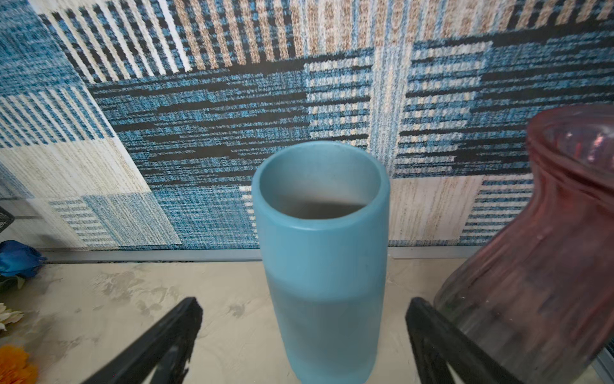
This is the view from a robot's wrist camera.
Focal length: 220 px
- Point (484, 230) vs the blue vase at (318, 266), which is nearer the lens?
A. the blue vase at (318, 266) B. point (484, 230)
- A.
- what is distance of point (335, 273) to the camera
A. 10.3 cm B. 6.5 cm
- A.
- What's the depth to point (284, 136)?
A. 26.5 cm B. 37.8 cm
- A.
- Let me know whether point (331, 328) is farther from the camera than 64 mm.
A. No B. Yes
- B.
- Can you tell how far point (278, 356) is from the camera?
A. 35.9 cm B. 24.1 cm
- B.
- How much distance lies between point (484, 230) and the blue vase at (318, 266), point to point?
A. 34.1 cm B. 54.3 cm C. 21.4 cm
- A.
